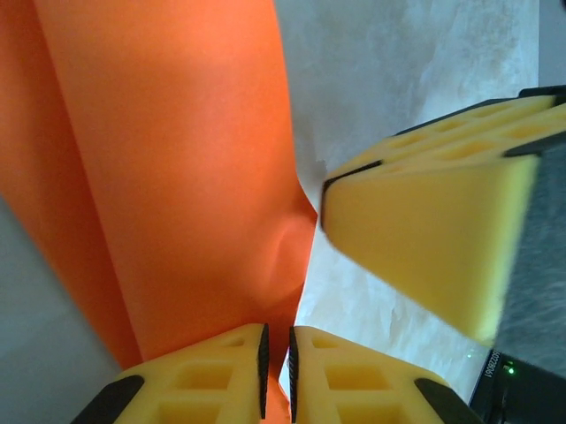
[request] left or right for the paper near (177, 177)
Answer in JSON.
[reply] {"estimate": "left"}
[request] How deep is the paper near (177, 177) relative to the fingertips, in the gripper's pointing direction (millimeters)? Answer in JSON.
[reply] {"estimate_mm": 10}
